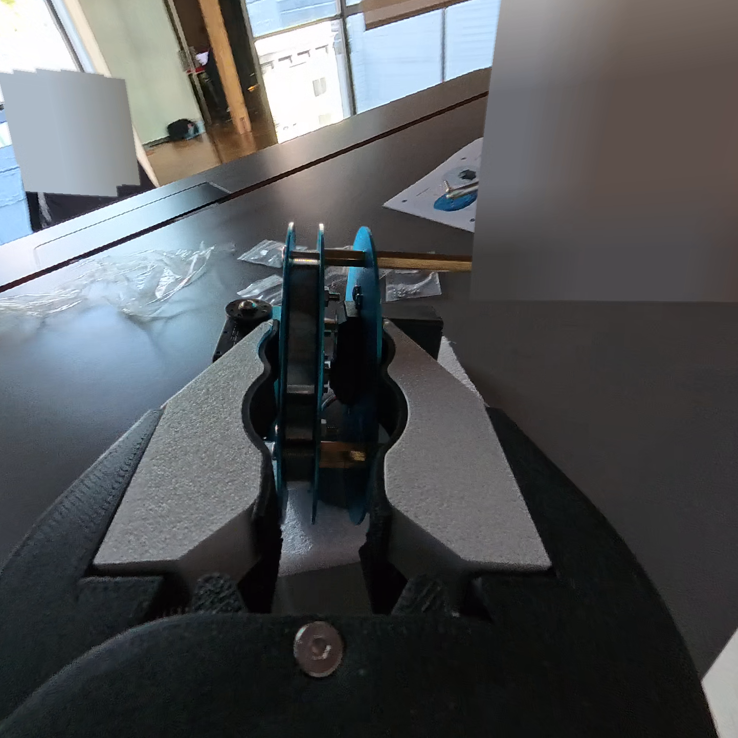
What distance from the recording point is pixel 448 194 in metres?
0.44

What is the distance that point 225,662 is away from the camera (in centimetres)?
4.8

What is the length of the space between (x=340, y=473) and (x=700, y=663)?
0.432 feet

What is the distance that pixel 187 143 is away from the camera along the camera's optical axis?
3.42m

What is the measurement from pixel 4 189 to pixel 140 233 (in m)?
3.22

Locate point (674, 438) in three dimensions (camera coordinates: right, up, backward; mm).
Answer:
(141, -32, -208)

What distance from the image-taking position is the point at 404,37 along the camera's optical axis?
391.5 cm

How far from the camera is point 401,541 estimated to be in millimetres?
72

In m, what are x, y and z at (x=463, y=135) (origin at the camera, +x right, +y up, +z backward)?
(0.126, 0.325, -0.582)

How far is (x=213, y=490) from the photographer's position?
0.07 metres

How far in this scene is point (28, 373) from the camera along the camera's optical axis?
0.995ft

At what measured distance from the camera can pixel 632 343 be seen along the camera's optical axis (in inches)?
10.09

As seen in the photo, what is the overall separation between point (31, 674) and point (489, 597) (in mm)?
61

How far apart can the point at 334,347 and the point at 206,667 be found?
4.01 inches

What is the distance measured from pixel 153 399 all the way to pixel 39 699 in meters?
0.25

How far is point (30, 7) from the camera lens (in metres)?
2.28

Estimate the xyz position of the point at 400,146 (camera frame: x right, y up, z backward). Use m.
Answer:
(0.040, 0.319, -0.589)

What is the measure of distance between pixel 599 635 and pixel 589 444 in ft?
0.55
